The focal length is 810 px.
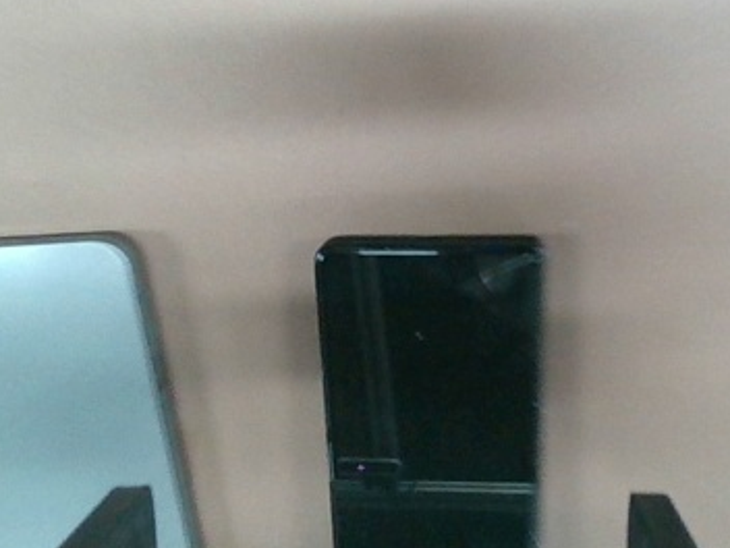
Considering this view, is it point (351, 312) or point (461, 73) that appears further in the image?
point (351, 312)

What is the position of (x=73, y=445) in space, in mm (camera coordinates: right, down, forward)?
(-101, 59, 297)

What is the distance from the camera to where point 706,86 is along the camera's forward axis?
22.9 cm

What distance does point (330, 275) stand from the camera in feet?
0.844

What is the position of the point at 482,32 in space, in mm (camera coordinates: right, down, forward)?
(35, -72, 233)

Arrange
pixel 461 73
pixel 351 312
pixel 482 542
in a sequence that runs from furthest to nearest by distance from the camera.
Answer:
pixel 482 542, pixel 351 312, pixel 461 73

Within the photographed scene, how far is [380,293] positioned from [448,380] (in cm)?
3.7

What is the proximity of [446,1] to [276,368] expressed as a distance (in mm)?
135

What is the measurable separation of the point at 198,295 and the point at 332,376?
2.09 inches

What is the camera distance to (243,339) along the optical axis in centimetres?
28.1

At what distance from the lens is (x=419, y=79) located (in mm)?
241

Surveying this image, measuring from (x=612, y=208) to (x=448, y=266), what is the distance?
0.055m

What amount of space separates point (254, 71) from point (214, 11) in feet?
0.069

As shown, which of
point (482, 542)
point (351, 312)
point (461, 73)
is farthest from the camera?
point (482, 542)

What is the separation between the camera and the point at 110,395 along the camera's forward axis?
0.287m

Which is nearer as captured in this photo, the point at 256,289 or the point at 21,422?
the point at 256,289

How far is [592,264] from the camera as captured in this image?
0.832 ft

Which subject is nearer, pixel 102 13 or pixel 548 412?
pixel 102 13

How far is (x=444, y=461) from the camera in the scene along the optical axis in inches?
10.88

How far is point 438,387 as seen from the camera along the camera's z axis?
266 mm

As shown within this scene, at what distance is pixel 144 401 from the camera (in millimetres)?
286

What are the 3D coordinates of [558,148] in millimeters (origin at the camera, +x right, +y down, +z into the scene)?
(60, -39, 242)

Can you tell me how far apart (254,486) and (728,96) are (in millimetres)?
211
